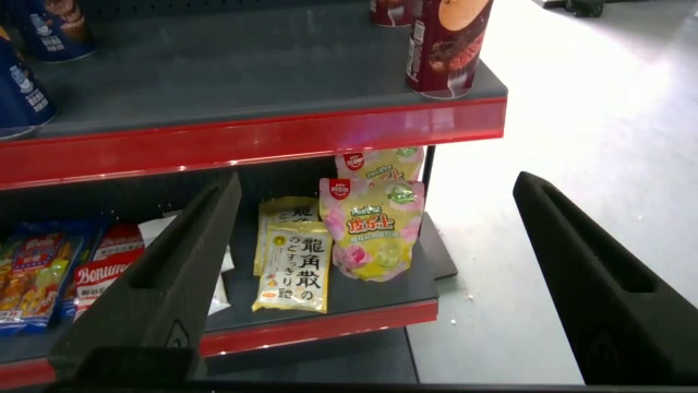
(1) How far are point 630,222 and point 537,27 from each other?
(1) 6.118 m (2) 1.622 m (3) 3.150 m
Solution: (2)
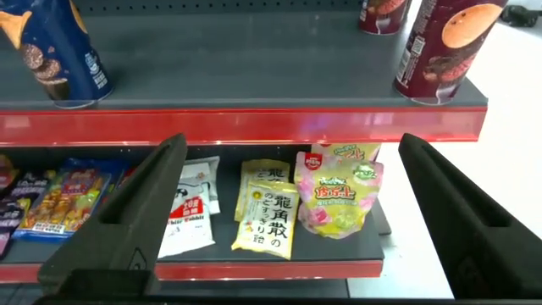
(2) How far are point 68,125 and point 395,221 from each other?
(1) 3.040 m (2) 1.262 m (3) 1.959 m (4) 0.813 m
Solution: (2)
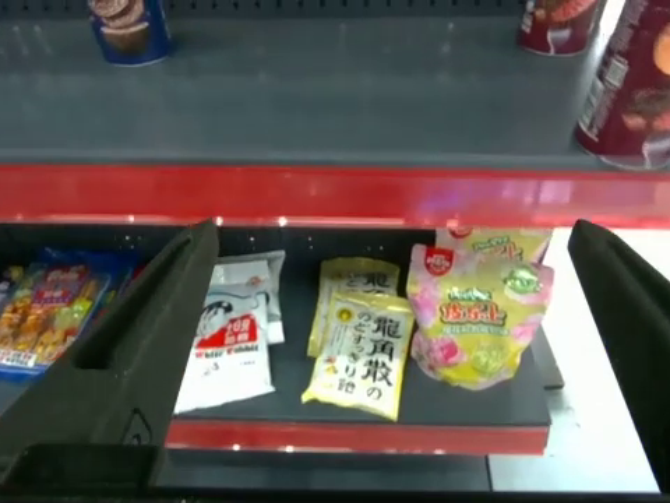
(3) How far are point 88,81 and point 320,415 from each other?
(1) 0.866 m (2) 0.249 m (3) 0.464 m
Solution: (3)
